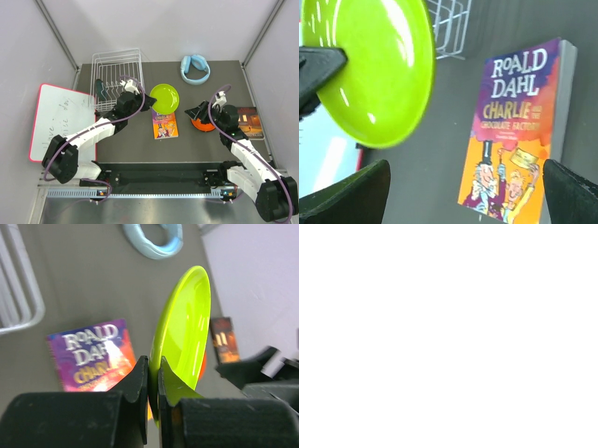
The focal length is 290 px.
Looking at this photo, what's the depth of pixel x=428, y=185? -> approx. 17.6 inches
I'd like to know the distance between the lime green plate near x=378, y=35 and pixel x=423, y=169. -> approx. 11.0 inches
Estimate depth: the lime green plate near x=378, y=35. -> approx. 9.1 inches
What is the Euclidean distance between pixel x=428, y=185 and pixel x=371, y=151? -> approx. 8.9 inches
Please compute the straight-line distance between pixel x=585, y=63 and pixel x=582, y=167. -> approx. 4.2 inches
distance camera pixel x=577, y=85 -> approx. 11.4 inches
